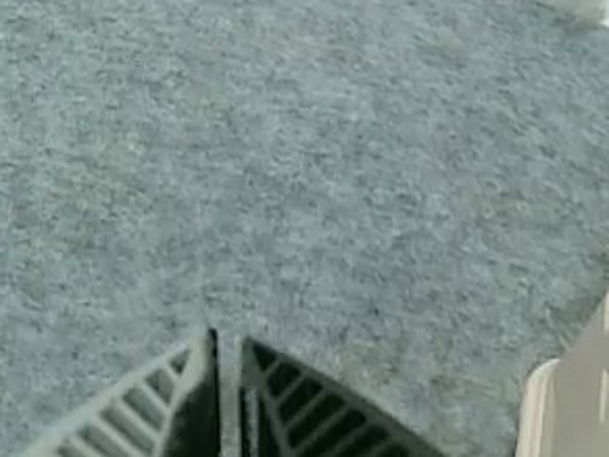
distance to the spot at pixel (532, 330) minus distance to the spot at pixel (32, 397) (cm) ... 5.5
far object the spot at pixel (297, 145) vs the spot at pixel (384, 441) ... spot at pixel (297, 145)
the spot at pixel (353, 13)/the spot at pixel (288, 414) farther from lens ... spot at pixel (353, 13)
